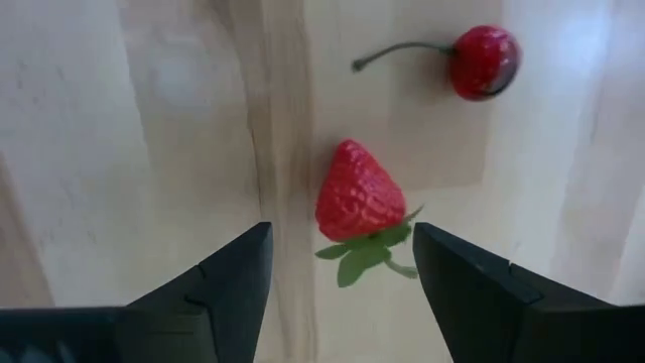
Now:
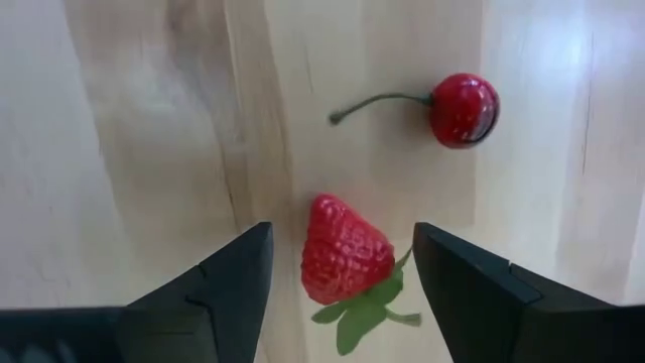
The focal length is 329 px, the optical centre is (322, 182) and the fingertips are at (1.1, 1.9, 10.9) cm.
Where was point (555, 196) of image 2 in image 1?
[563, 160]
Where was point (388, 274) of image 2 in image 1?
[398, 222]
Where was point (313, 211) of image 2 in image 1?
[337, 152]
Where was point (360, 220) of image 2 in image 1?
[379, 167]
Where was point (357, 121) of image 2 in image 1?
[379, 68]
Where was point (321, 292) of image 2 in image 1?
[334, 228]
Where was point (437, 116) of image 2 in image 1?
[457, 67]
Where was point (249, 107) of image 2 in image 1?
[275, 45]
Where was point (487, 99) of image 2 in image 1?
[509, 51]
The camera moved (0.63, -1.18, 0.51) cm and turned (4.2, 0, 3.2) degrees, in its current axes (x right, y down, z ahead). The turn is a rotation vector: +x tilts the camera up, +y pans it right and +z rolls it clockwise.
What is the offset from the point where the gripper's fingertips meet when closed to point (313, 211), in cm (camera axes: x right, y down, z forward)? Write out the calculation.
Same point in image 1: (337, 152)
Lens distortion: small
Without the rotation = (337, 152) rotated by (-4.2, 0, -3.2) degrees = (336, 175)
Disparity in y = 175 - 211 = -36 px
Pixels from centre = 175 - 182 = -7 px
Depth = (focal length * move down - pixels from centre * move ahead) / disparity = (329 * (-1.18) - (-7) * 0.51) / (-36) = (-388.22 - (-3.57)) / (-36) = -384.65 / (-36) = 10.7 cm
Right of the camera = (x - centre x) * depth / focal length = (313 - 322) * 10.7 / 329 = -0.3 cm
Down from the camera = (y - centre y) * depth / focal length = (211 - 182) * 10.7 / 329 = 0.9 cm
From the fingertips = (right, down, depth) - fingertips = (-0.3, 0.9, 10.7) - (1.1, 1.9, 10.9) = (-1.4, -1.0, -0.2) cm
If I closed now, would that point be between the fingertips? yes
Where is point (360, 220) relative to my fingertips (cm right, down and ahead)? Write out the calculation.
Same point in image 1: (379, 167)
Lens distortion: small
Without the rotation = (379, 167) rotated by (-4.2, 0, -3.2) degrees = (379, 188)
Disparity in y = 188 - 220 = -32 px
Pixels from centre = 188 - 182 = 6 px
Depth = (focal length * move down - pixels from centre * move ahead) / disparity = (329 * (-1.18) - 6 * 0.51) / (-32) = (-388.22 - 3.06) / (-32) = -391.28 / (-32) = 12.2 cm
Right of the camera = (x - centre x) * depth / focal length = (360 - 322) * 12.2 / 329 = 1.4 cm
Down from the camera = (y - centre y) * depth / focal length = (220 - 182) * 12.2 / 329 = 1.4 cm
From the fingertips = (right, down, depth) - fingertips = (1.4, 1.4, 12.2) - (1.1, 1.9, 10.9) = (0.3, -0.5, 1.3) cm
If I closed now, would that point be between the fingertips? maybe
